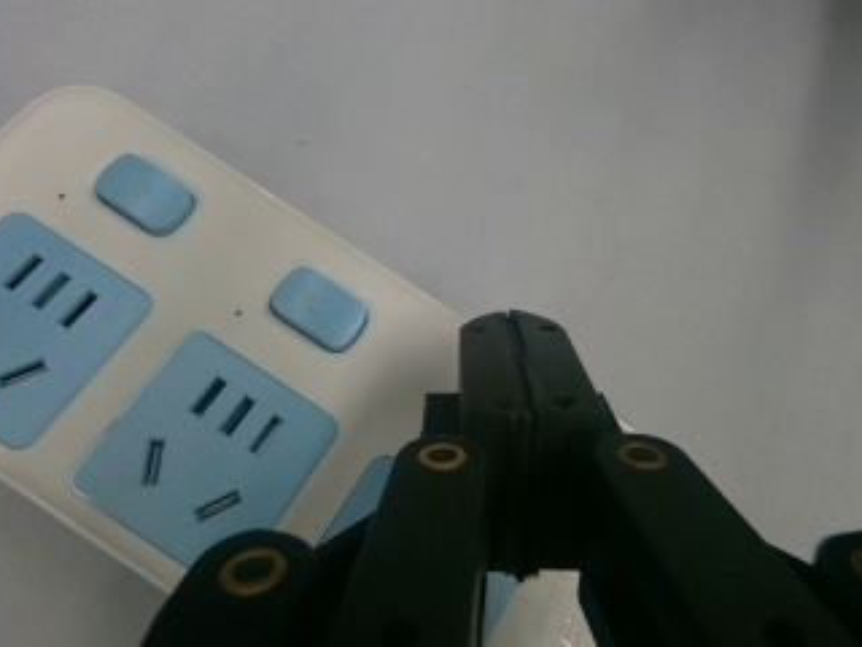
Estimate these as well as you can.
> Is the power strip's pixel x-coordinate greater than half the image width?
No
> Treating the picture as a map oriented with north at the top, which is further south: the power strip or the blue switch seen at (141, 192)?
The power strip
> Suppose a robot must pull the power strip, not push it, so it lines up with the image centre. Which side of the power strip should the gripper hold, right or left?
Right
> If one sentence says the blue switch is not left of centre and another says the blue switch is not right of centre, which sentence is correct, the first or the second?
The second
